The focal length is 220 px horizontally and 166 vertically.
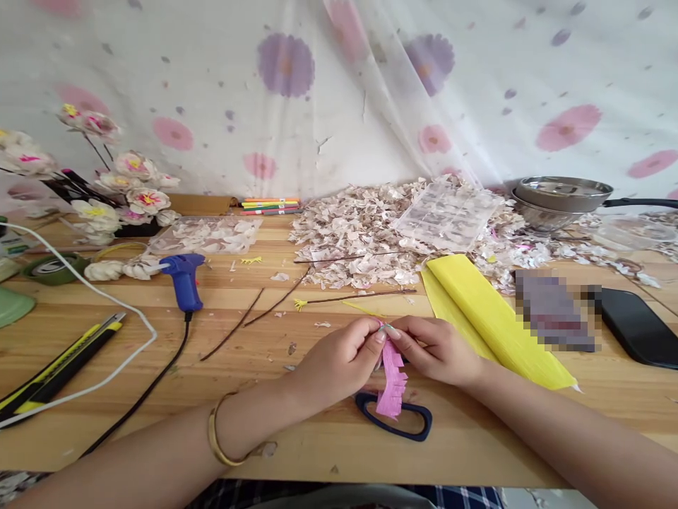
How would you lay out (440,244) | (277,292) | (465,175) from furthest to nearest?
(465,175)
(440,244)
(277,292)

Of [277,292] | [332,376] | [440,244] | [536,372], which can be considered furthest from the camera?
[440,244]

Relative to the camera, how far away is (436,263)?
0.392 metres

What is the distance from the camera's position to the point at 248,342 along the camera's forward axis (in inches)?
11.83

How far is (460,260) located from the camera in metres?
0.384

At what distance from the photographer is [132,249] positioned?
0.467 metres

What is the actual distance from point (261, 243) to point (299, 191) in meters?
0.220

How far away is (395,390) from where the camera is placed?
0.208 meters

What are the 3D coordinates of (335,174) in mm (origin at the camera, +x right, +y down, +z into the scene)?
(-8, -250, 523)

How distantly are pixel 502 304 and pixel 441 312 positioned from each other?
8.7 cm

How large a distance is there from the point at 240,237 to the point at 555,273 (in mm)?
628

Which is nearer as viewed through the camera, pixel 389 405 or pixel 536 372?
pixel 389 405

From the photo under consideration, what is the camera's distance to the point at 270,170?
52.5cm

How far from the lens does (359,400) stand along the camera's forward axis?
24.1cm

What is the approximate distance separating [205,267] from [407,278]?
1.225 ft

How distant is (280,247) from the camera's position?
461 mm

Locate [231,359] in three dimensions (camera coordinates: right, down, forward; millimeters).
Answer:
(-136, 177, 281)

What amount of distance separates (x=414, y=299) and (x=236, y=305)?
0.282 meters

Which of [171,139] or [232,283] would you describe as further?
[171,139]

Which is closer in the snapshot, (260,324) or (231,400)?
(231,400)

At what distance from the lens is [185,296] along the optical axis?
32.7 centimetres

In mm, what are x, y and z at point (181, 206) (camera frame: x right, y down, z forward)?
(-379, -152, 544)

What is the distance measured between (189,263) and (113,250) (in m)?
0.260
